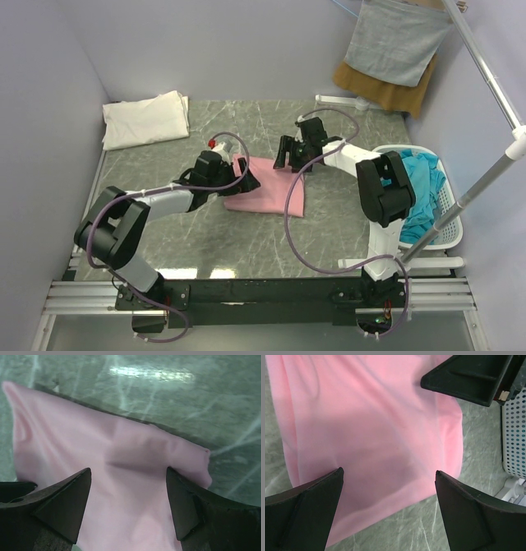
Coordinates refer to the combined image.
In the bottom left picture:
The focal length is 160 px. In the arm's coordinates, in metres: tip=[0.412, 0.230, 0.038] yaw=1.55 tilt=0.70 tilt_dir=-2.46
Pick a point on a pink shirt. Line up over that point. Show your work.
Pink shirt: at (122, 461)
Spot straight below the gripper: (133, 468)
Error right in the image ≈ -0.010 m
Error up in the image ≈ 0.006 m
Image right, in the arm's axes = (cos(yaw), sin(yaw)) = (cos(1.55), sin(1.55)) = (0.021, 1.000)
Image up, in the arm's axes = (-sin(yaw), cos(yaw)) = (-1.000, 0.021)
Move = error right × image right + error up × image up = -0.010 × (0.021, 1.000) + 0.006 × (-1.000, 0.021) = (-0.006, -0.010) m
New position = tip + move = (0.412, 0.230) + (-0.006, -0.010) = (0.406, 0.220) m
Distance to move = √((-0.006)² + (-0.010)²) = 0.012 m
Lined up already (within 0.02 m)? 0.012 < 0.02, so yes
